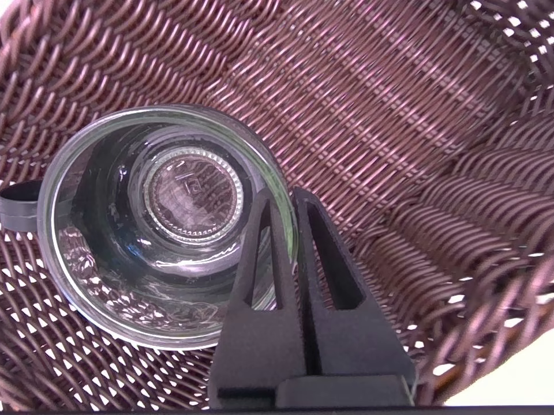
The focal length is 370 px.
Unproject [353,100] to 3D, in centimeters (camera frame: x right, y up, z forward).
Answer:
(4.1, 5.8, 20.3)

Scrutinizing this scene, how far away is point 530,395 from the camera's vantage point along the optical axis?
196 millimetres

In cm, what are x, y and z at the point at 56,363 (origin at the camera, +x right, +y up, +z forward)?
(-10.4, -7.4, 16.7)

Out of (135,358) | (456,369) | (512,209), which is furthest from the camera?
(135,358)

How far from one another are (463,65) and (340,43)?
6.3 centimetres

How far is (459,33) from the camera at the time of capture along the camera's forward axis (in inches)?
7.45

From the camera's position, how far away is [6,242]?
0.184 metres

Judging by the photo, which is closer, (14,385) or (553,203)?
(553,203)

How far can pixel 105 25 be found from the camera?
0.158 meters

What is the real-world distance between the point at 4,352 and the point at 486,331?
189mm

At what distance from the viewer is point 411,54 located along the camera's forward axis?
0.196 metres

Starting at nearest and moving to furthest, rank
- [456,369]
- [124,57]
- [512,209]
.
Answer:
[456,369], [512,209], [124,57]

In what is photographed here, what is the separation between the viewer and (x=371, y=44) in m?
0.201

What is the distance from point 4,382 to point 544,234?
0.208 m

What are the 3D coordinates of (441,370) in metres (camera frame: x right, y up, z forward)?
(0.049, -0.049, 0.114)

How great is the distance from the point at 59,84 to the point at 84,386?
0.141 metres

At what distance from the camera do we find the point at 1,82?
14.7 centimetres

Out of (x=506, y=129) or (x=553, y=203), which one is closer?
(x=553, y=203)

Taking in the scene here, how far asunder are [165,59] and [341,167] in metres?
0.109

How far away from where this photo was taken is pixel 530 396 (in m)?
0.196

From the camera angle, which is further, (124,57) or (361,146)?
(361,146)

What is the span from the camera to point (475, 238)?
0.138 meters

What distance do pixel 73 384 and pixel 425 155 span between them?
0.204 m
